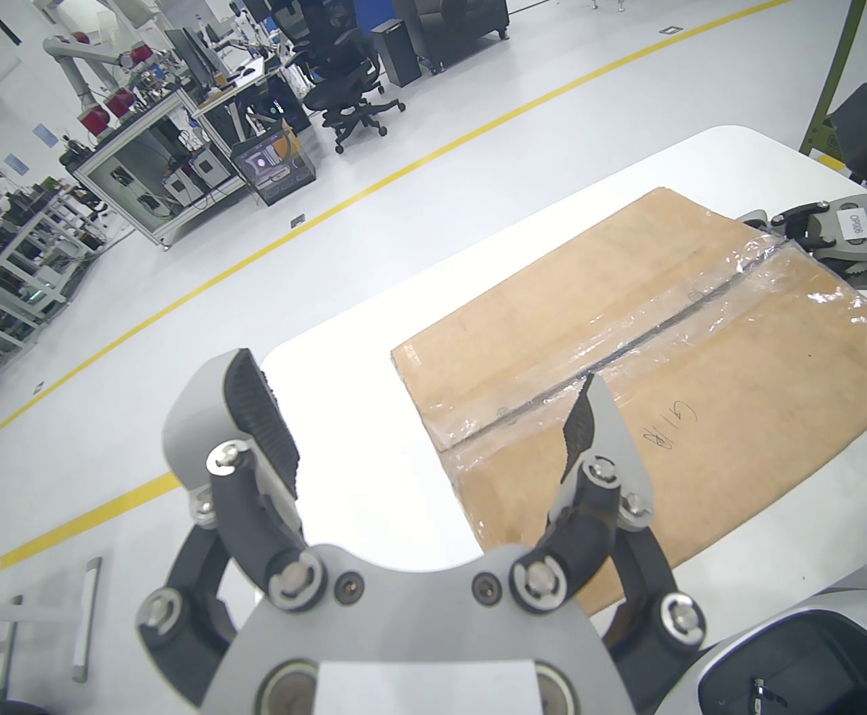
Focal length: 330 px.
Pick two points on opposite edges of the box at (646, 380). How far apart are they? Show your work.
Real span ~ 24.4 cm
Edge pixels: (563, 244), (736, 526)
Span in pixels = sqrt((736 - 563)**2 + (526 - 244)**2) = 331 px
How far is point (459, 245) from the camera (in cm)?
153.3
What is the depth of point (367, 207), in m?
2.007
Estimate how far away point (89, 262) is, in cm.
383.9
